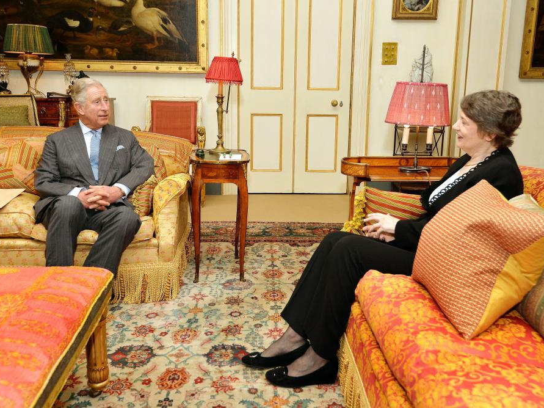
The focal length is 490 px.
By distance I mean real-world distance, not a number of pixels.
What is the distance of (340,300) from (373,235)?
0.38 m

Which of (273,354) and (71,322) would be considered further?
(273,354)

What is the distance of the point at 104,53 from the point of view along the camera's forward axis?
16.3 feet

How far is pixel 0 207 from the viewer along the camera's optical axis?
2576mm

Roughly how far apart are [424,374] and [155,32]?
15.1 feet

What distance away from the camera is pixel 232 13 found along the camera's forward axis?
502cm

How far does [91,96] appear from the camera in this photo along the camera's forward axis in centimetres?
276

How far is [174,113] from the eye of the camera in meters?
4.98

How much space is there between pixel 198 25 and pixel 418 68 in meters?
2.28

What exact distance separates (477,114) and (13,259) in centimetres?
238

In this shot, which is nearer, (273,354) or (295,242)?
(273,354)

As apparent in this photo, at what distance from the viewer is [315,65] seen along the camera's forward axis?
5.20 metres

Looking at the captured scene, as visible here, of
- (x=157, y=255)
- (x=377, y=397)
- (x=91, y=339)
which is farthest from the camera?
(x=157, y=255)

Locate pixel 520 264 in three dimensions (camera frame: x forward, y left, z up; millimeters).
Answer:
(1322, -673, -163)

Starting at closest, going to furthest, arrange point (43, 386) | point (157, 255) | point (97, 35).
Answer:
point (43, 386) < point (157, 255) < point (97, 35)

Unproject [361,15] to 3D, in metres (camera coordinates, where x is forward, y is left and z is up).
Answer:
(4.98, -0.91, 1.92)

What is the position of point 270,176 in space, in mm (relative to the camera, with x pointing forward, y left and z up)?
(5457, 20, 310)

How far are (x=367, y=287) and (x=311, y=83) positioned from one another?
386 centimetres

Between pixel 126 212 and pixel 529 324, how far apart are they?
1931 millimetres

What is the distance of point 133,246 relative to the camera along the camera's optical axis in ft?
8.83

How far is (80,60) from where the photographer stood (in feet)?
16.3

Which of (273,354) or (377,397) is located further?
(273,354)

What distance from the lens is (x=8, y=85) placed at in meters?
5.00
